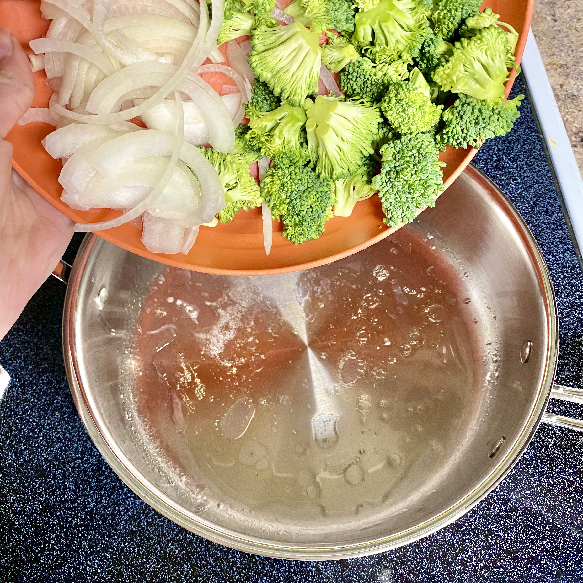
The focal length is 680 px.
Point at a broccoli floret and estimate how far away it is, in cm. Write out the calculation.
Position in the image: (408, 176)
Endpoints: (395, 225), (419, 133)
Size in the image = sqrt((419 - 395)^2 + (225 - 133)^2) = 95 px
Physical size: about 4.6 cm
Depth = focal length * physical size / size in the image = 680 * 4.6 / 95 = 32.9 cm
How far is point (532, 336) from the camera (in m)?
0.36
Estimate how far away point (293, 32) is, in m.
0.32
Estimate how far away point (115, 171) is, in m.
0.33
